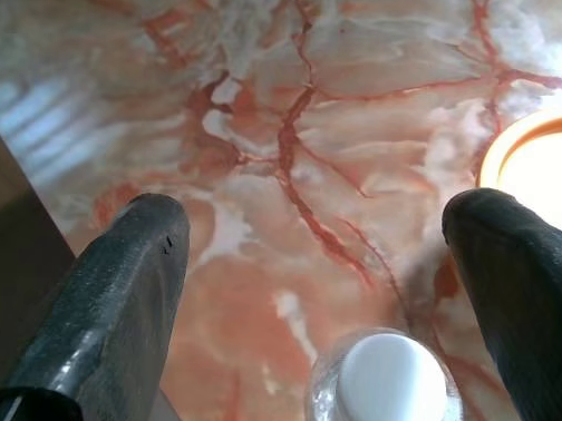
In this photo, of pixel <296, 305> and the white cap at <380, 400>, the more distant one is pixel <296, 305>.
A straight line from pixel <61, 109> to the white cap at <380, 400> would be 0.375 m long.
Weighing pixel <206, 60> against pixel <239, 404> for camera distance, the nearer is pixel <239, 404>.
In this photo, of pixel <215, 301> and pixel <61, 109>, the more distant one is pixel <61, 109>.
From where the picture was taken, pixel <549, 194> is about 0.233 m away.
